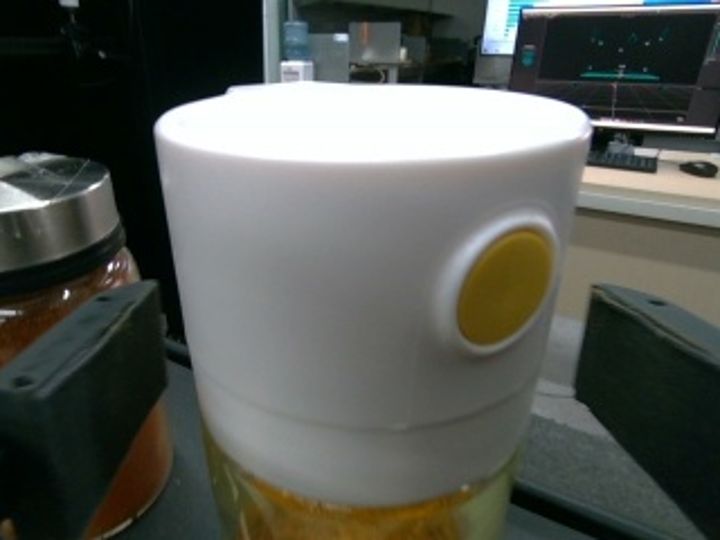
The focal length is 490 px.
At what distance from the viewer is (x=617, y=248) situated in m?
1.385

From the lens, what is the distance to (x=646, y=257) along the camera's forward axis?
1.356 meters

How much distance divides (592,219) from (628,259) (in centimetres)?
14.4

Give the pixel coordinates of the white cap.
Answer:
[354, 259]

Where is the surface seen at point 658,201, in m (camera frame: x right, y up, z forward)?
(0.764, 0.177, 1.313)

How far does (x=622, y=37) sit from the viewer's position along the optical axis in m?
2.461

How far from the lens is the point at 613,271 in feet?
4.622

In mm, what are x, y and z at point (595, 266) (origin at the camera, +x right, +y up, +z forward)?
(659, 10, 1429)

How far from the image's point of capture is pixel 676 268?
133.4 cm

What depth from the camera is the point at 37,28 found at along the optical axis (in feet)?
3.584

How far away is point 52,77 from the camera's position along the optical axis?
115.3 centimetres

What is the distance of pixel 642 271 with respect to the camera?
4.509ft
